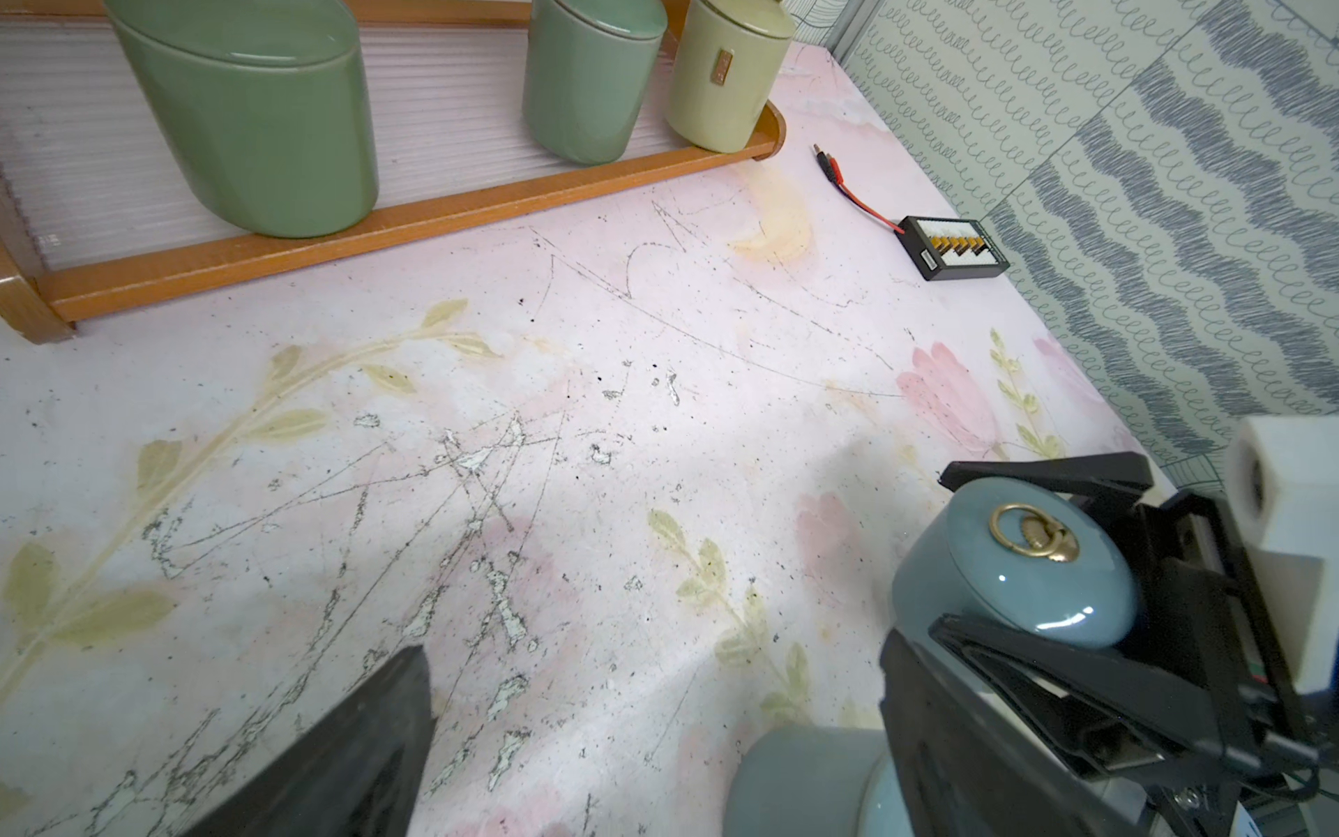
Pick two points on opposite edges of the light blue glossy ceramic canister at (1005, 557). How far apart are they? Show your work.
Actual size ≈ 6.4 cm
Edge pixels: (990, 477), (1020, 628)
Size in the image = √((1020 − 990)² + (628 − 477)²) = 154 px
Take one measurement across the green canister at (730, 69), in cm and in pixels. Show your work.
Actual size ≈ 7.3 cm
Edge pixels: (679, 49), (771, 86)
Size in the image = √((771 − 679)² + (86 − 49)²) = 99 px
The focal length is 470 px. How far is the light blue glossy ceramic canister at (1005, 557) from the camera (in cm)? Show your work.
Distance from the camera = focal length × actual size ÷ size in the image = 470 × 6.4 ÷ 154 = 19.5 cm
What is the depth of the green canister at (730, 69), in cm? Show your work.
Distance from the camera = focal length × actual size ÷ size in the image = 470 × 7.3 ÷ 99 = 34.7 cm
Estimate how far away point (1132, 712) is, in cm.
16.2
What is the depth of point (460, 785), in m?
0.17
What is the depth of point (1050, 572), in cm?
19.2
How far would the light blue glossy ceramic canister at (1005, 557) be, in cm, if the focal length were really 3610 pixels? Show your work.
Distance from the camera = focal length × actual size ÷ size in the image = 3610 × 6.4 ÷ 154 = 150.0 cm
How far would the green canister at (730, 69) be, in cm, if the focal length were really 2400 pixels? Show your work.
Distance from the camera = focal length × actual size ÷ size in the image = 2400 × 7.3 ÷ 99 = 177.0 cm
